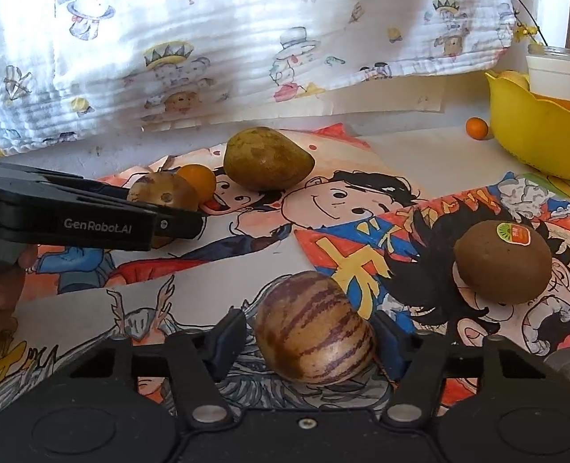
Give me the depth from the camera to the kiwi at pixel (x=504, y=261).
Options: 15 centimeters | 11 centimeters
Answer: 15 centimeters
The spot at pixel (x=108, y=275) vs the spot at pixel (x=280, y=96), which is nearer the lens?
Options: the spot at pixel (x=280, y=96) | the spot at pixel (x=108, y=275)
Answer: the spot at pixel (x=108, y=275)
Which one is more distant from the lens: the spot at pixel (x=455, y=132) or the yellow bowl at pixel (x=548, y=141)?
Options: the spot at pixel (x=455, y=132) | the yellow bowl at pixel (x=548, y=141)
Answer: the spot at pixel (x=455, y=132)
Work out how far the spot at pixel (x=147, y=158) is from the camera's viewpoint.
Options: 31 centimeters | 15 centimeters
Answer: 31 centimeters
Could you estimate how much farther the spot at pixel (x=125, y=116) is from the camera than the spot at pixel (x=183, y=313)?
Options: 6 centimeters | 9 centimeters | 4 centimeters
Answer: 6 centimeters
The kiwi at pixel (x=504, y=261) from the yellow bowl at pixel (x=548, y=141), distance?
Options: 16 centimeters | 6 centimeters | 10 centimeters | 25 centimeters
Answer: 25 centimeters
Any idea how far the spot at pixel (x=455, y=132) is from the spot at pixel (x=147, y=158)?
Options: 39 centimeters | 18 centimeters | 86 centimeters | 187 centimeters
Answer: 39 centimeters
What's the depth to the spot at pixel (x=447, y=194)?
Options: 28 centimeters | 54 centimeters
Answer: 28 centimeters
